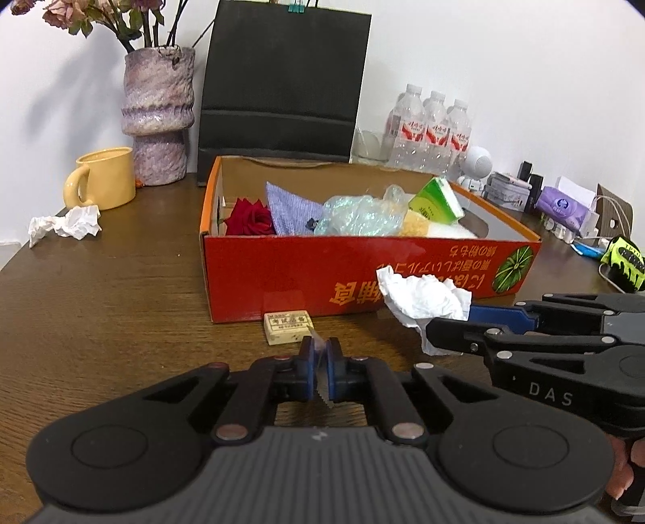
Q: Does the small yellow eraser-like block @ 288,325 fit in 7cm of space side to side?
A: Yes.
Q: The yellow mug @ 105,184 or the black paper bag @ 282,81: which one is farther away from the camera? Tell me briefly.
A: That would be the black paper bag.
Q: Please compare the purple vase @ 159,117 and the red cardboard box @ 363,274 and say which is nearer to the camera. Tell me briefly.
A: The red cardboard box, it seems.
